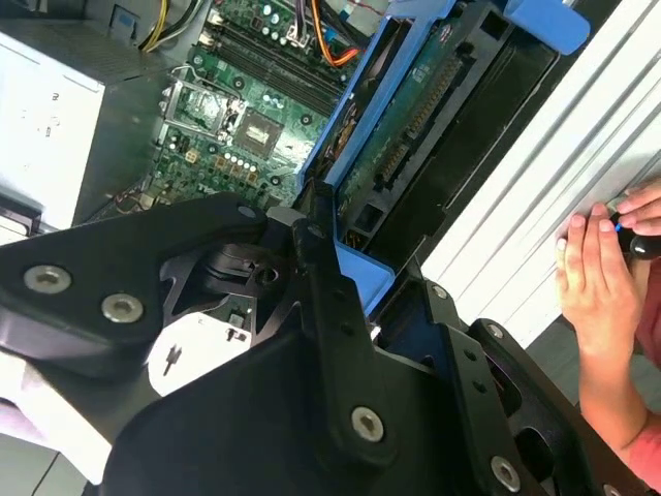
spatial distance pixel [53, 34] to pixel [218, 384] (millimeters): 352
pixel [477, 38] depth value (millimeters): 105
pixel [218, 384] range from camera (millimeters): 69
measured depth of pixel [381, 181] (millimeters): 126
